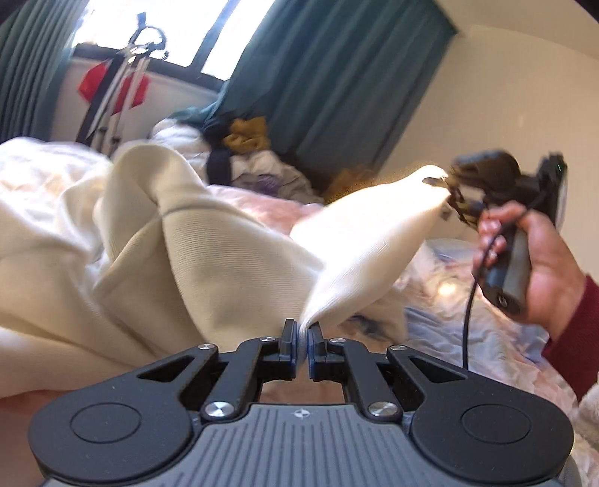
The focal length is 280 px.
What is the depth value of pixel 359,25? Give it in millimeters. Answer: 1369 millimetres.
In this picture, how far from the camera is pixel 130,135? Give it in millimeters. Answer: 1194 millimetres.
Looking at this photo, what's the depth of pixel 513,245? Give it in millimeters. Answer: 242 millimetres.
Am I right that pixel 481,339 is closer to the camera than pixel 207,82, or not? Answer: Yes.
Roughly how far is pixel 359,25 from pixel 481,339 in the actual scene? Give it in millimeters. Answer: 1980 millimetres.
